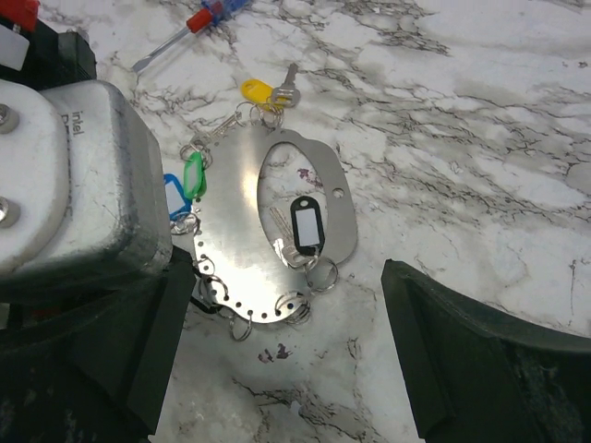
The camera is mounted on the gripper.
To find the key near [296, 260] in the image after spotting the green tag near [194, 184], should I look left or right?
right
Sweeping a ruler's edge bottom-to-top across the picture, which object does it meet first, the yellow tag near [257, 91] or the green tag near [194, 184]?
the green tag
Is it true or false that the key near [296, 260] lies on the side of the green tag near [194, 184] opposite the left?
true
